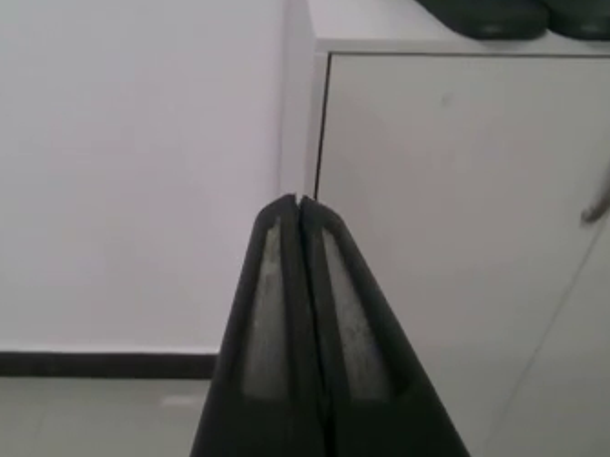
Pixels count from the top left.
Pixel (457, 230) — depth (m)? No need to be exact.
0.57
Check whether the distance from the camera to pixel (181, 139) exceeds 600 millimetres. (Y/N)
Y
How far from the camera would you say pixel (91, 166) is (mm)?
844
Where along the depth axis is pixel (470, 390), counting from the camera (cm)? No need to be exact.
76
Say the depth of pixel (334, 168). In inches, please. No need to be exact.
20
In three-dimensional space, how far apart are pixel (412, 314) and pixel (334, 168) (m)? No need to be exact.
0.22
